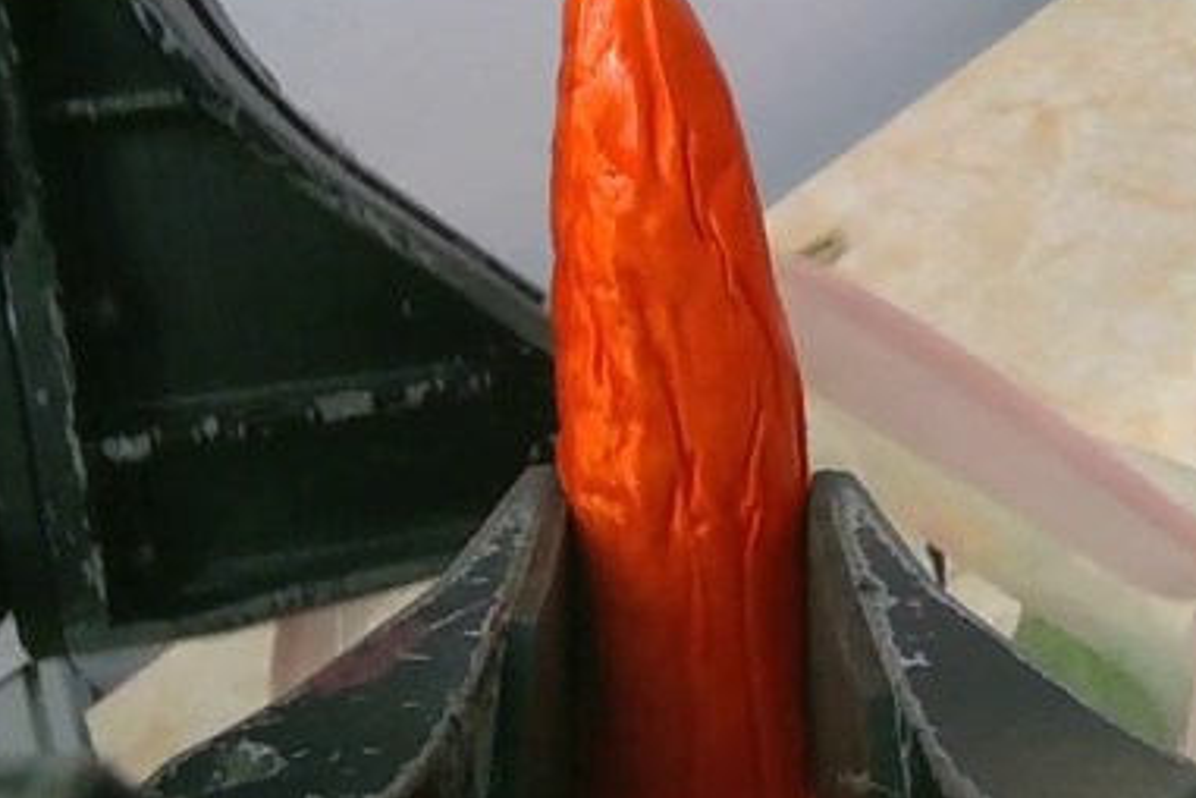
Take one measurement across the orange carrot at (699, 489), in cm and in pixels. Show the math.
Actual span ≈ 2.2 cm
Opposite edges: (565, 491), (804, 488)
Span in the image = √((804 − 565)² + (491 − 488)²) = 239 px
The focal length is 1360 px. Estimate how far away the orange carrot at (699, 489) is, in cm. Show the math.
Depth = focal length × actual span / span in the image = 1360 × 2.2 / 239 = 12.5 cm
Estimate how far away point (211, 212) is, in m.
0.158
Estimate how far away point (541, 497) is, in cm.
13.0
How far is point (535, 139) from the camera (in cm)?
73.4
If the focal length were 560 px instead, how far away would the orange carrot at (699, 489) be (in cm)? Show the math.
Depth = focal length × actual span / span in the image = 560 × 2.2 / 239 = 5.2 cm
